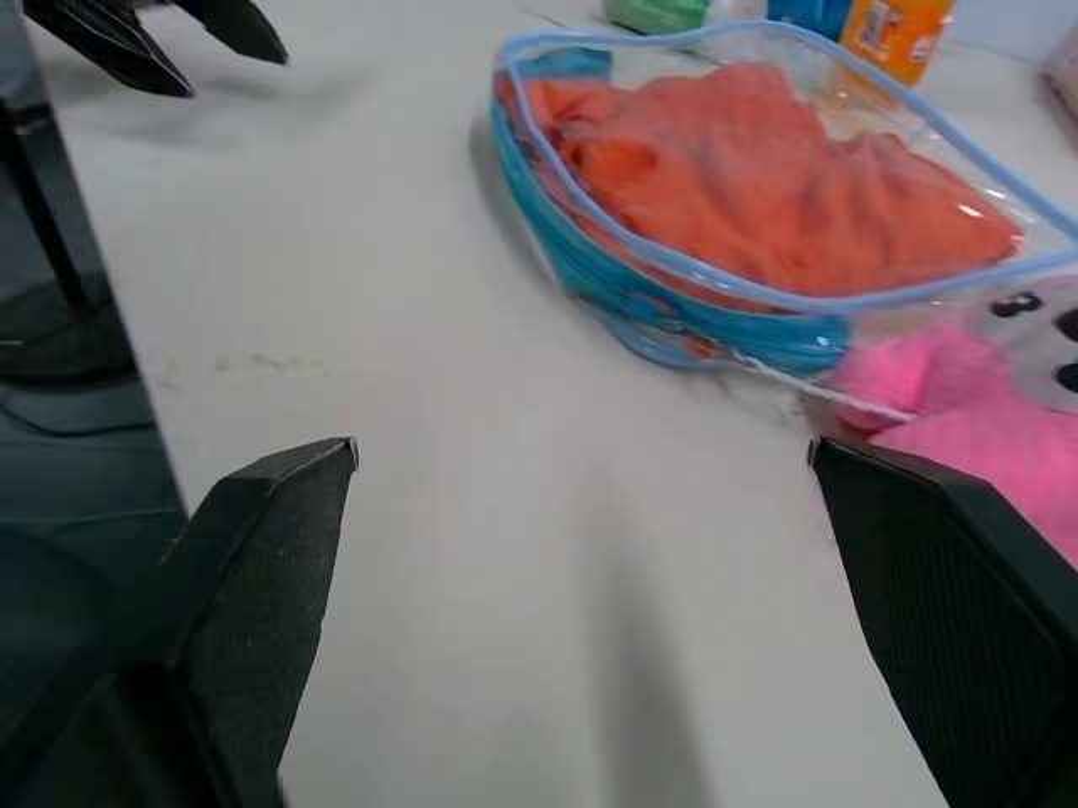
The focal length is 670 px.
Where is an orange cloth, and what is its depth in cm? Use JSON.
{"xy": [716, 167], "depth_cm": 28.4}
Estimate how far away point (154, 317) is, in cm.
23.2
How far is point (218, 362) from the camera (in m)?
0.217
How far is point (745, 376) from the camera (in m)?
0.228
